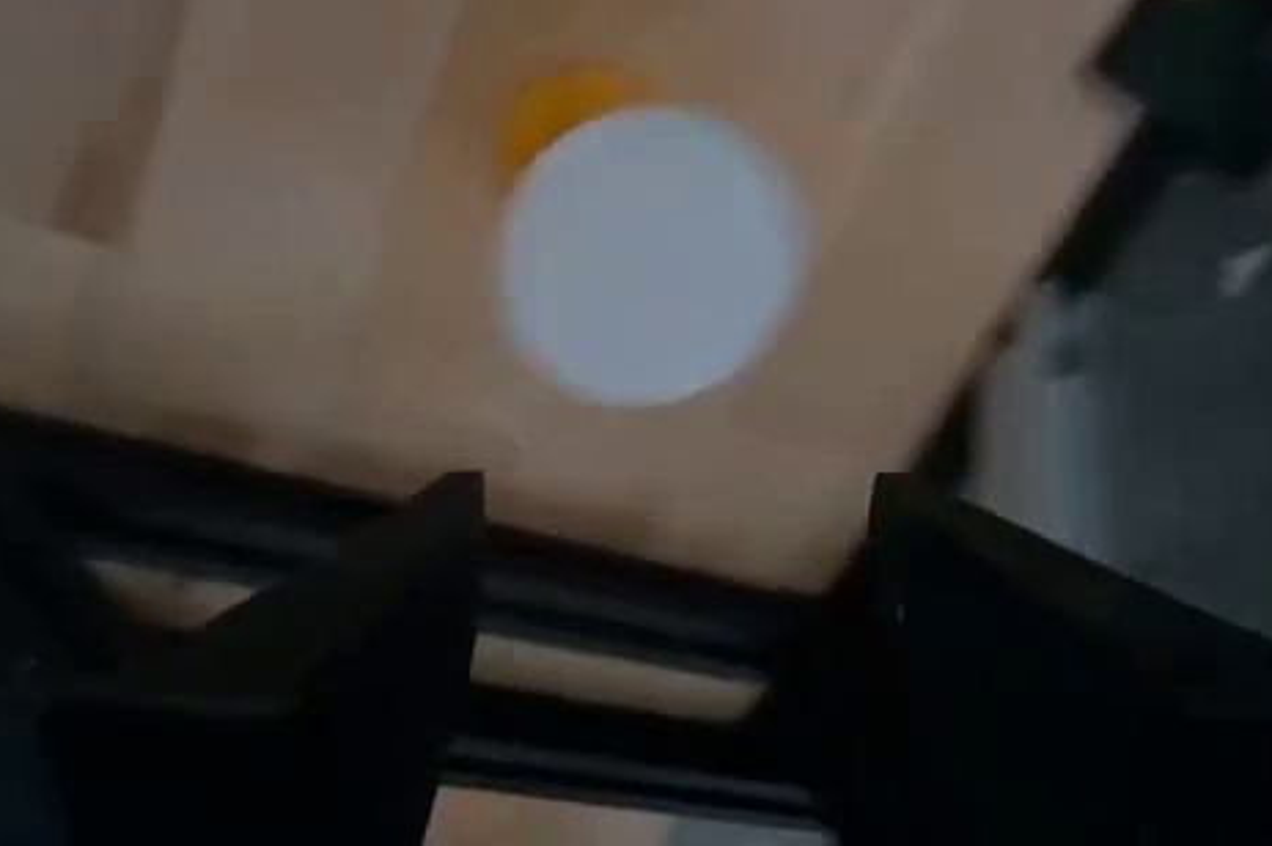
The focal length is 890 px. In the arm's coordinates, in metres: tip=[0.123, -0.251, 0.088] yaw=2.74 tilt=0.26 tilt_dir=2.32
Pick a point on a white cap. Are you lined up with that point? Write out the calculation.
White cap: pixel (649, 256)
Going straight down, the gripper lands at: (623, 394)
Gap right in the picture ≈ 0.004 m
Gap up in the picture ≈ 0.021 m
Picture right, in the arm's axes = (cos(yaw), sin(yaw)) = (cos(2.74), sin(2.74)) = (-0.920, 0.391)
Picture up, in the arm's axes = (-sin(yaw), cos(yaw)) = (-0.391, -0.920)
Move = gap right × picture right + gap up × picture up = 0.004 × (-0.920, 0.391) + 0.021 × (-0.391, -0.920) = (-0.012, -0.018) m
Goal = tip + move = (0.123, -0.251) + (-0.012, -0.018) = (0.111, -0.269) m
Length of the move = √((-0.012)² + (-0.018)²) = 0.022 m
Lined up (within 0.02 m)? 0.022 ≥ 0.02, so no
